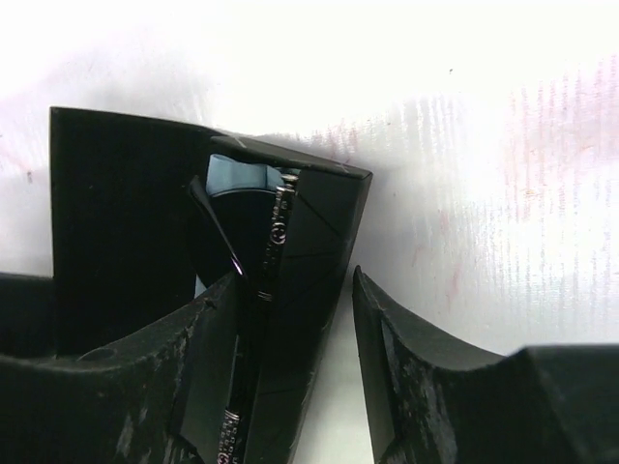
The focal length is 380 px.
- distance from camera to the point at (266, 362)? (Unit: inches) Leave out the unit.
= 5.3
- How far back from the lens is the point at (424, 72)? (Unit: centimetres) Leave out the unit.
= 12.5
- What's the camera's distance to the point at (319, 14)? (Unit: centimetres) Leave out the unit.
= 12.9
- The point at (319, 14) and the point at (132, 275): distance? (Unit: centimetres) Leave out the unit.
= 12.0
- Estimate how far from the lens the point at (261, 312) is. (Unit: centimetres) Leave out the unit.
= 13.1
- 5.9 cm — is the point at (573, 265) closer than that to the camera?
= no
